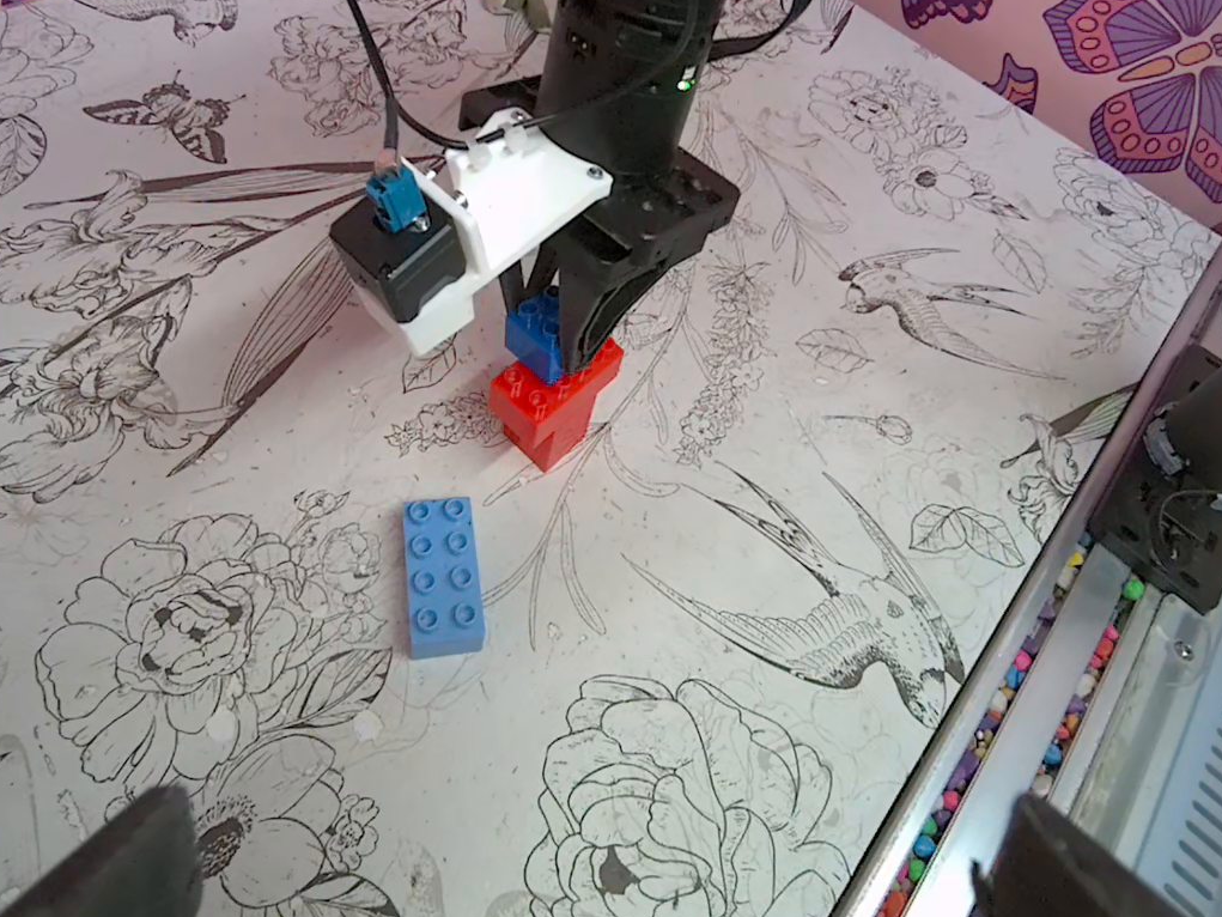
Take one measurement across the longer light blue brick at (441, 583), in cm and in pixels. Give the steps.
Real span ≈ 6.7 cm
Endpoints: (432, 499), (450, 655)
Span in the image = √((450 − 432)² + (655 − 499)²) = 157 px
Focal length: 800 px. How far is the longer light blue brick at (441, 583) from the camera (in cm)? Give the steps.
Distance from the camera = focal length × real span ÷ span in the image = 800 × 6.7 ÷ 157 = 34.1 cm
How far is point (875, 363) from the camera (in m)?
0.50
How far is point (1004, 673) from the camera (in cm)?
40.0
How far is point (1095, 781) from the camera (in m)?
0.38
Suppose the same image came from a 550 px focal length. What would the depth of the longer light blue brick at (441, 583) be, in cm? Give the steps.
Distance from the camera = focal length × real span ÷ span in the image = 550 × 6.7 ÷ 157 = 23.5 cm
